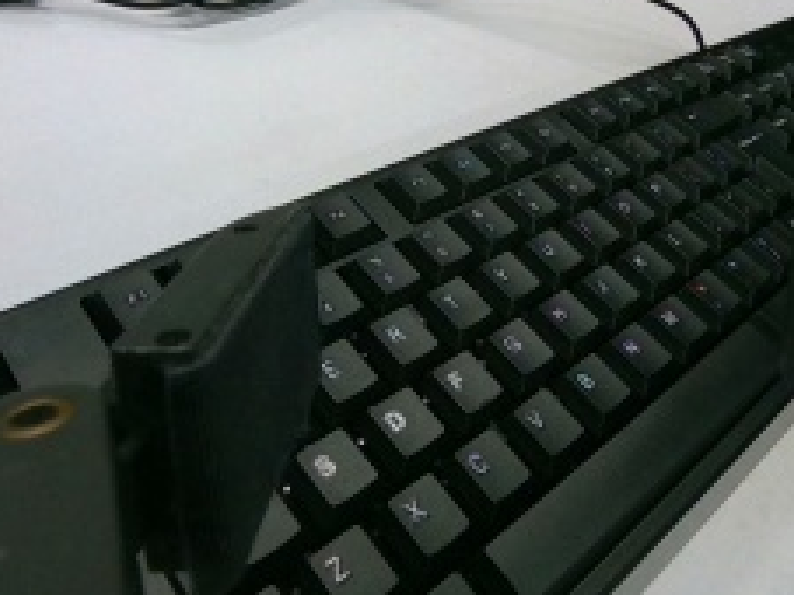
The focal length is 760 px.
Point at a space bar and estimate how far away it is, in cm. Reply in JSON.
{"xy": [571, 523], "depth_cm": 16.5}
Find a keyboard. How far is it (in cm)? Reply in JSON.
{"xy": [550, 260], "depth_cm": 21.9}
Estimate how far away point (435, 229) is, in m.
0.215
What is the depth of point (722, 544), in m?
0.190
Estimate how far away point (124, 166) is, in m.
0.235
